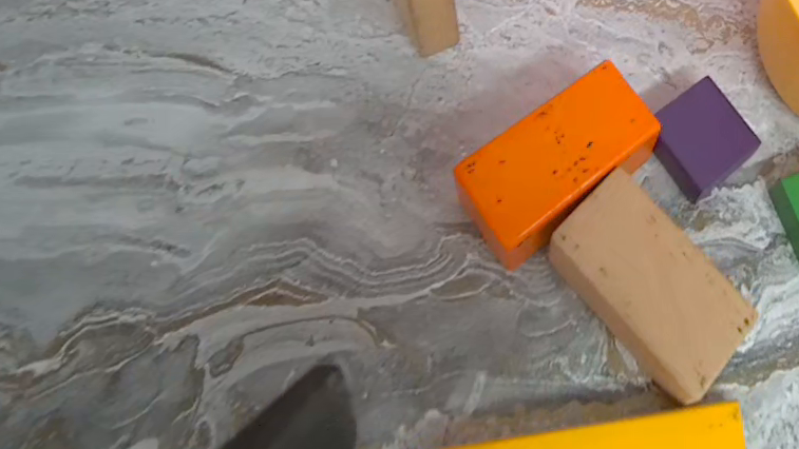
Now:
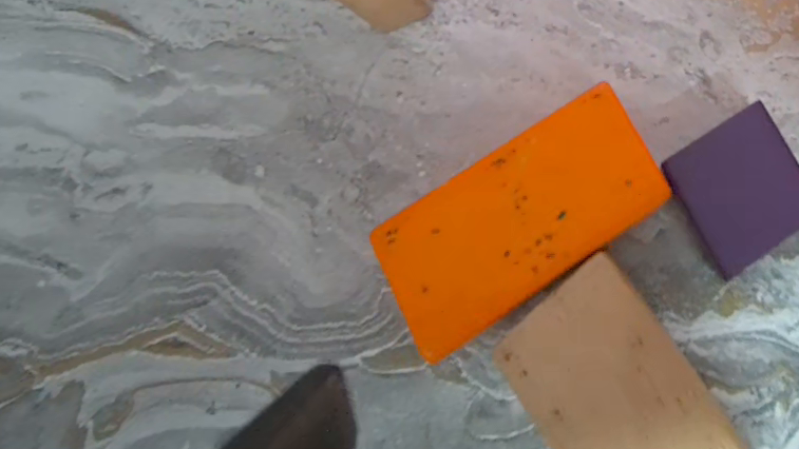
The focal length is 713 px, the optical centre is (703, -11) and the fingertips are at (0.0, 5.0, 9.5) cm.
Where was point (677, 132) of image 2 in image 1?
[655, 101]
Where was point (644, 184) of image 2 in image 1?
[643, 121]
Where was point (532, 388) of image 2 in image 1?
[584, 256]
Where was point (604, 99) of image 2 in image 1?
[609, 70]
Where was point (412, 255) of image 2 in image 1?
[487, 179]
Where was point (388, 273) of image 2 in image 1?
[470, 197]
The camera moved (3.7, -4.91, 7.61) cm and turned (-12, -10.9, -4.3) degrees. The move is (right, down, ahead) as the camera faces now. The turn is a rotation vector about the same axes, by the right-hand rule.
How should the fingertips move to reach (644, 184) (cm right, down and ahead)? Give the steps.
Same point in image 1: (643, 121)
Lens distortion: small
With the camera's turn undone = (643, 121) rotated by (12, 10.9, 4.3) degrees = (775, -30)
Shift in y = -30 - 184 = -214 px
Pixels from centre = -30 - (-11) = -19 px
Depth = (focal length * move down - pixels from centre * move ahead) / shift = (713 * (-4.91) - (-19) * 7.61) / (-214) = (-3500.83 - (-144.59)) / (-214) = -3356.24 / (-214) = 15.7 cm
Right of the camera: about -1.3 cm
Down from the camera: about 4.0 cm
Offset = (right, down, depth) - fingertips = (-1.3, 4.0, 15.7) - (0.0, 5.0, 9.5) = (-1.3, -1.0, 6.2) cm
Between the fingers? no
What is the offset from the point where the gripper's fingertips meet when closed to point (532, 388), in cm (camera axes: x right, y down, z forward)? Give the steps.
Same point in image 1: (584, 256)
Lens distortion: small
With the camera's turn undone = (584, 256) rotated by (12, 10.9, 4.3) degrees = (711, 89)
Shift in y = 89 - 388 = -299 px
Pixels from centre = 89 - (-11) = 100 px
Depth = (focal length * move down - pixels from centre * move ahead) / shift = (713 * (-4.91) - 100 * 7.61) / (-299) = (-3500.83 - 761) / (-299) = -4261.83 / (-299) = 14.3 cm
Right of the camera: about -3.4 cm
Down from the camera: about 7.6 cm
Offset = (right, down, depth) - fingertips = (-3.4, 7.6, 14.3) - (0.0, 5.0, 9.5) = (-3.4, 2.6, 4.8) cm
Between the fingers? no
